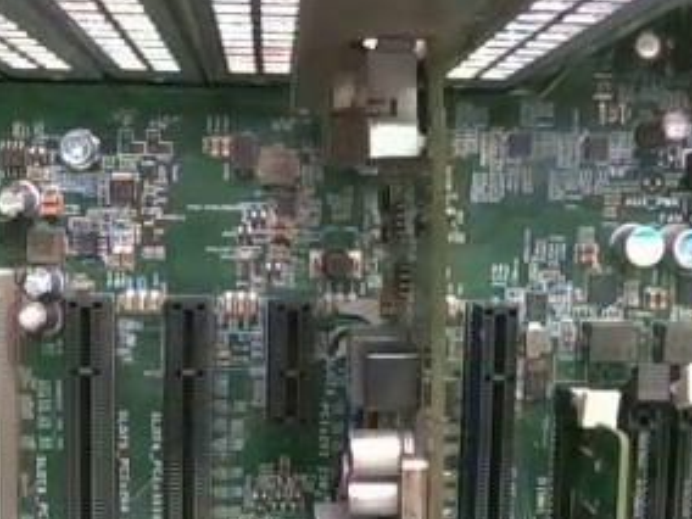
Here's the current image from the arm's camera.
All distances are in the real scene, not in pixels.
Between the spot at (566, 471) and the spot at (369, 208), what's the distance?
About 2.6 inches

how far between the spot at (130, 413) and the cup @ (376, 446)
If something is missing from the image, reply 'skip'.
skip

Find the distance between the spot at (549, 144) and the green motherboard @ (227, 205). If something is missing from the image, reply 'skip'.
About 2.6 inches

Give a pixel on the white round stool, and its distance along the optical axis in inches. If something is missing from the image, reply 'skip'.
skip

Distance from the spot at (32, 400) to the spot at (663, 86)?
About 5.7 inches

